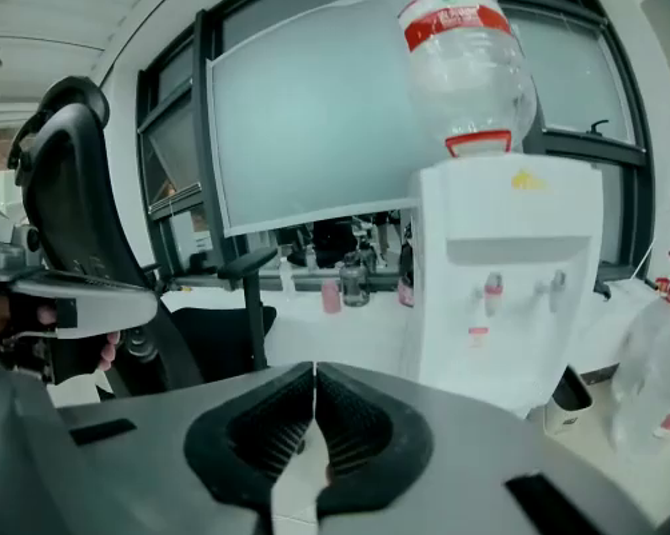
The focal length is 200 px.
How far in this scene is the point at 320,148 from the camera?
878mm

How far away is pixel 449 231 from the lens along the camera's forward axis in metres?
0.244

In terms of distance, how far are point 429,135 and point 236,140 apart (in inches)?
40.07

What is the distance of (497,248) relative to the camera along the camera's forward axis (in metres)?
0.253

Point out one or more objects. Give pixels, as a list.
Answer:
- bottle [459, 39]

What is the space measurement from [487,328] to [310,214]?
2.900ft

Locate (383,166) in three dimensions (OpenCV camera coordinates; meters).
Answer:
(0.224, -0.453, 0.839)

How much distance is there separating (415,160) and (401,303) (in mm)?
617

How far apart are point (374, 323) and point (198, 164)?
1.305 m

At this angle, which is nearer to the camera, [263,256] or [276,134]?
[263,256]

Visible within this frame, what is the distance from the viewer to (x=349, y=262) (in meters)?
0.822

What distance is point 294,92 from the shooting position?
805mm

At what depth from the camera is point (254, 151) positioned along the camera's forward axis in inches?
37.96

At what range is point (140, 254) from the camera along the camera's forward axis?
1288 mm

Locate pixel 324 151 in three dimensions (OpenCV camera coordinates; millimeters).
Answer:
(-42, -555, 879)

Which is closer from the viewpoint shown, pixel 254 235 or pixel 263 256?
pixel 263 256

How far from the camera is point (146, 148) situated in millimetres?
1145

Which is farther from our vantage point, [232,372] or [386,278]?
[386,278]
